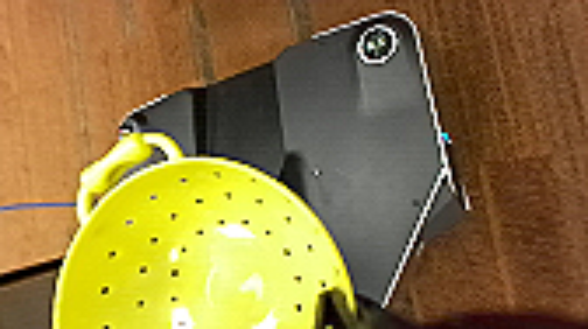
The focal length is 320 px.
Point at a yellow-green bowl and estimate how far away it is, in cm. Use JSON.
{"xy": [201, 253], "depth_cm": 15.4}
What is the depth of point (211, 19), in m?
0.908
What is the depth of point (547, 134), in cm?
58.0
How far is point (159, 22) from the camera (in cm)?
99.4
